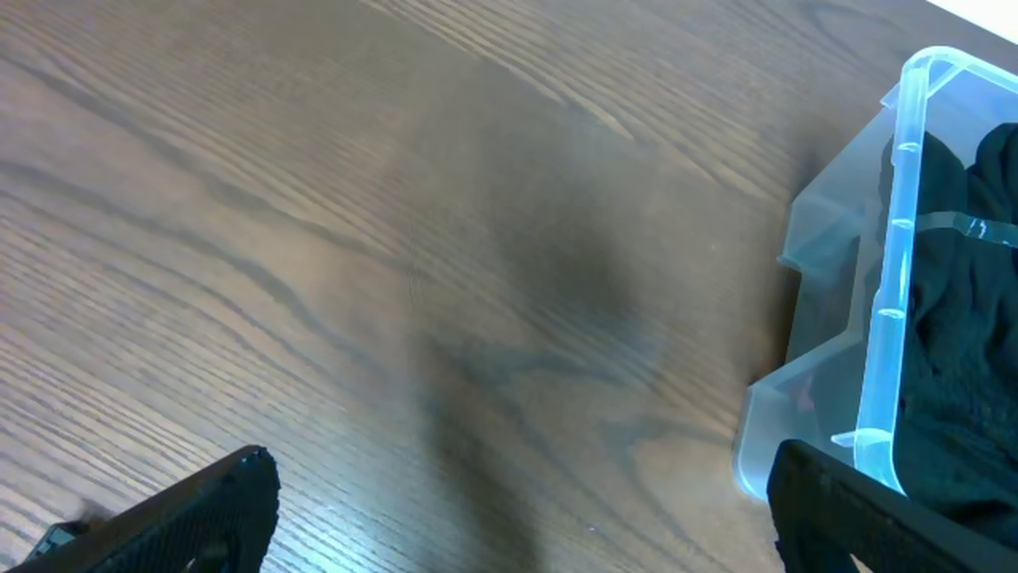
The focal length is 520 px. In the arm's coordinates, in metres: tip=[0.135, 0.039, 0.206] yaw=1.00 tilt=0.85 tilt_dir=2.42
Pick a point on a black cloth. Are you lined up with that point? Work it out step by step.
Black cloth: pixel (956, 432)
Where the gripper would land, going straight down: (446, 486)
Error right in the image ≈ 0.216 m
Error up in the image ≈ 0.022 m
Image right, in the arm's axes = (cos(yaw), sin(yaw)) = (cos(1.00), sin(1.00)) = (0.540, 0.841)
Image up, in the arm's axes = (-sin(yaw), cos(yaw)) = (-0.841, 0.540)
Move = error right · image right + error up · image up = 0.216 · (0.540, 0.841) + 0.022 · (-0.841, 0.540) = (0.098, 0.194) m
Goal = tip + move = (0.135, 0.039) + (0.098, 0.194) = (0.233, 0.233) m
Length of the move = √(0.098² + 0.194²) = 0.217 m
Lined up (within 0.02 m)? 0.217 ≥ 0.02, so no
